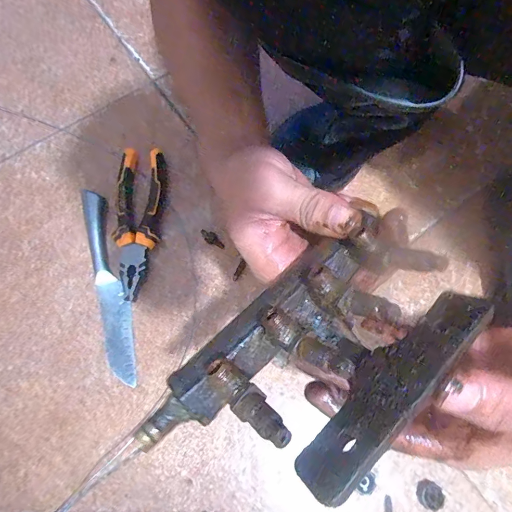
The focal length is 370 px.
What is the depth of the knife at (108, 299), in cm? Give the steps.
Opposite edges: (97, 194), (127, 385)
Physical span across the view ~ 22.3 cm
Apparent span = sqrt((127 - 97)**2 + (385 - 194)**2) = 193 px
Distance = focal length * physical span / apparent span = 370 * 22.3 / 193 = 42.8 cm
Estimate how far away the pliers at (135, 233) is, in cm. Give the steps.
Opposite edges: (137, 154), (125, 299)
Physical span across the view ~ 17.7 cm
Apparent span = sqrt((137 - 125)**2 + (299 - 154)**2) = 145 px
Distance = focal length * physical span / apparent span = 370 * 17.7 / 145 = 45.2 cm
